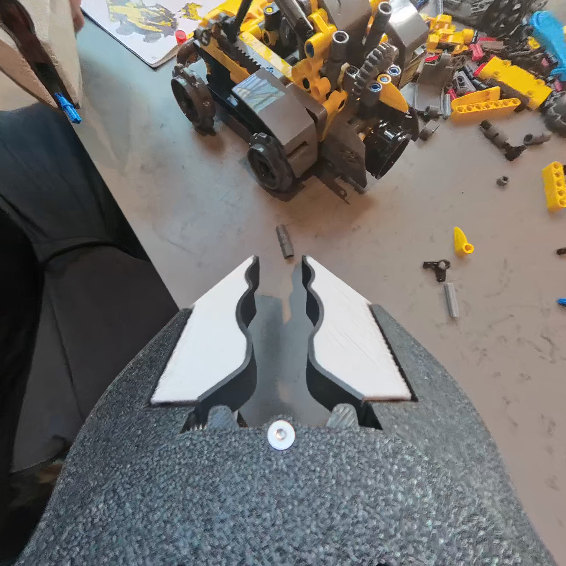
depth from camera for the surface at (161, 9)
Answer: 22.7 cm
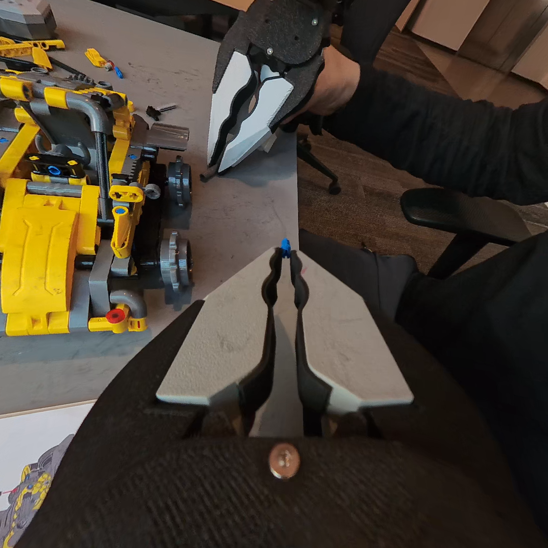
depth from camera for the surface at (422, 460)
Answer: 4.8 cm
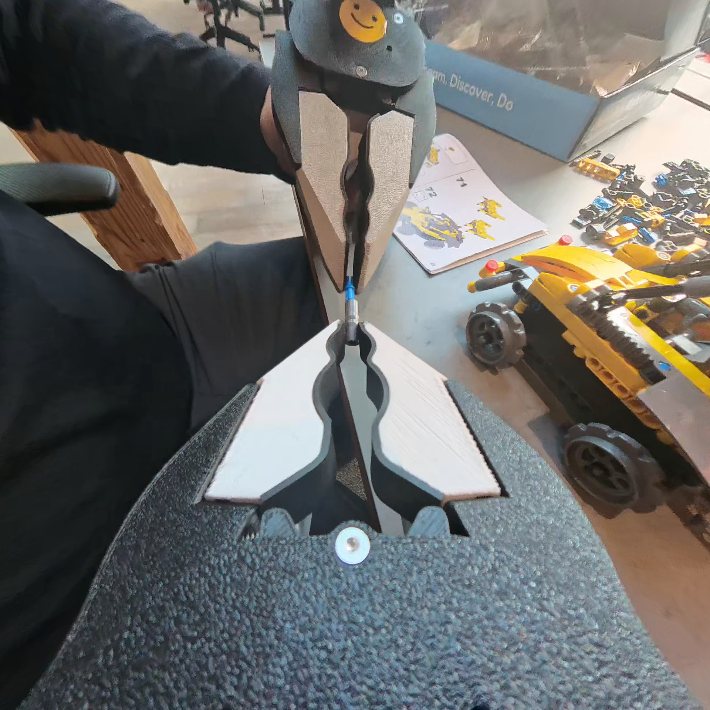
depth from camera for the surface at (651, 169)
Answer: 32.2 cm
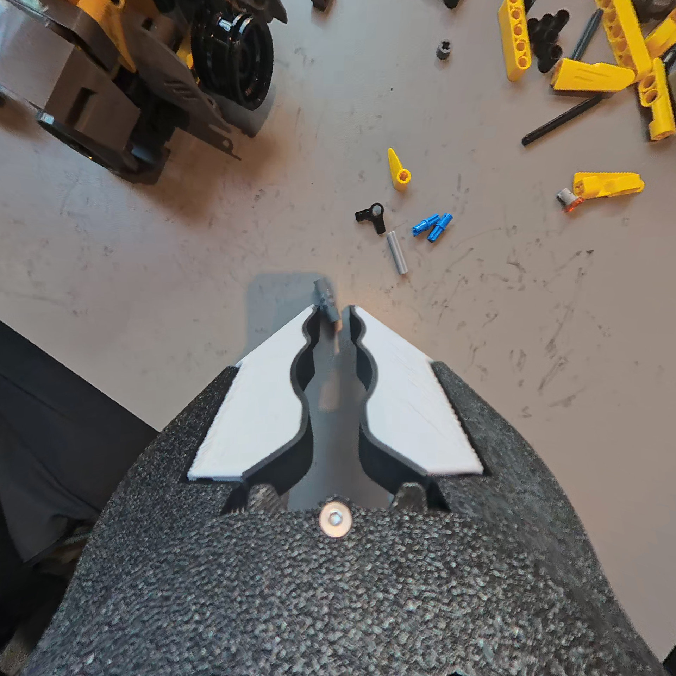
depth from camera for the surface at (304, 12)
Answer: 15.0 cm
